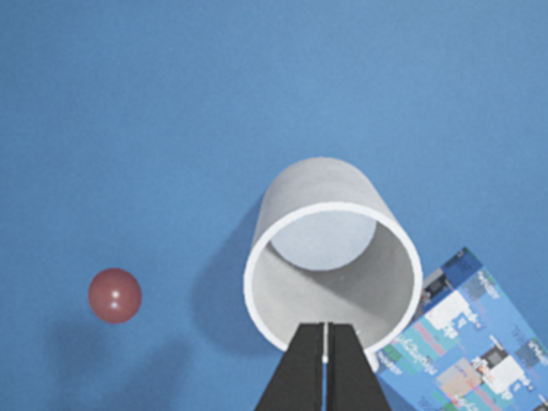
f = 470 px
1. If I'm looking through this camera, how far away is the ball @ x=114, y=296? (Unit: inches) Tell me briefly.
Somewhere near 11.2 inches.
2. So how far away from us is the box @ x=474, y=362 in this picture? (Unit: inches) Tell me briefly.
Somewhere near 11.3 inches.
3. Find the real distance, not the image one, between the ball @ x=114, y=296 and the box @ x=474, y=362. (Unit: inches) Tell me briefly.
Best guess: 9.6 inches.
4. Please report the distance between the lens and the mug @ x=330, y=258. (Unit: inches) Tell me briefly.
It's about 12.0 inches away.
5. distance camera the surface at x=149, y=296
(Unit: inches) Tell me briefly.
That's 12.7 inches.
